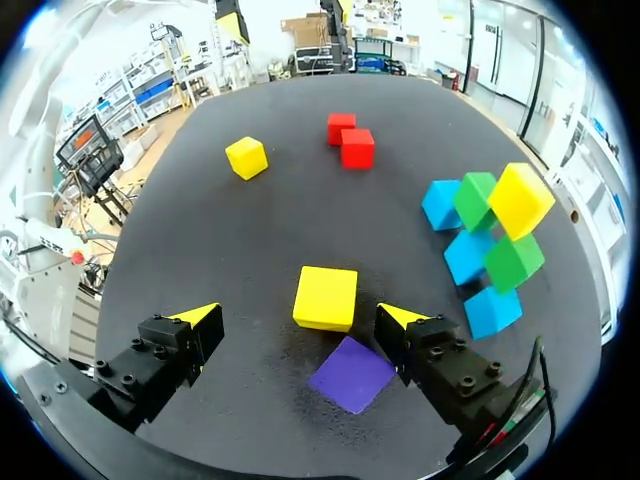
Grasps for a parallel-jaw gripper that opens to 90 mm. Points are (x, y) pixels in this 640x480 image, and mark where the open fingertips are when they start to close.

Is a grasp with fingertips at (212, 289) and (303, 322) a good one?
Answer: No

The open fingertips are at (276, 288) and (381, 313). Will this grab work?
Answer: Yes

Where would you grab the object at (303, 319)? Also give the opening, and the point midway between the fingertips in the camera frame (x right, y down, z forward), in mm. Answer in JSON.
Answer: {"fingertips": [[284, 300], [369, 310]], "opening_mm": 52, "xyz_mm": [12, 44, 121]}

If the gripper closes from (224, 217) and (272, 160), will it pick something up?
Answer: No

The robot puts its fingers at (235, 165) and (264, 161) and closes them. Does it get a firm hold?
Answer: No

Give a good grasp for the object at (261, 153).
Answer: [[227, 177], [268, 152]]

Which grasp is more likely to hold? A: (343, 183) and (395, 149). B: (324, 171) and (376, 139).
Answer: B

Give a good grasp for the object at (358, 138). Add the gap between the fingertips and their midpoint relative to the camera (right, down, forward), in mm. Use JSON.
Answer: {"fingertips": [[330, 154], [380, 155]], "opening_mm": 52, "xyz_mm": [51, -81, 203]}

